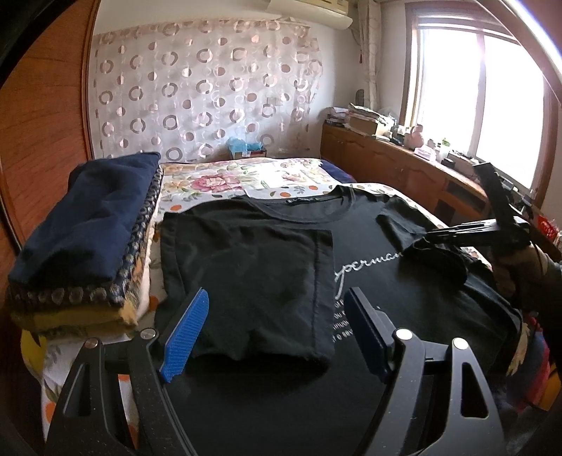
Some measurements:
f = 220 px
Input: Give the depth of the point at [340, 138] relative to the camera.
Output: Approx. 186.7 cm
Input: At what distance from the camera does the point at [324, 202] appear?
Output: Approx. 37.6 cm
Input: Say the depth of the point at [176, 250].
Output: Approx. 23.4 cm
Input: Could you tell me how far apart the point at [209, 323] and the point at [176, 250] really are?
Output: Approx. 10.8 cm
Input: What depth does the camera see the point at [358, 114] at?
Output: Approx. 156.6 cm
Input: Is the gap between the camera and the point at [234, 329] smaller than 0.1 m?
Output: Nope
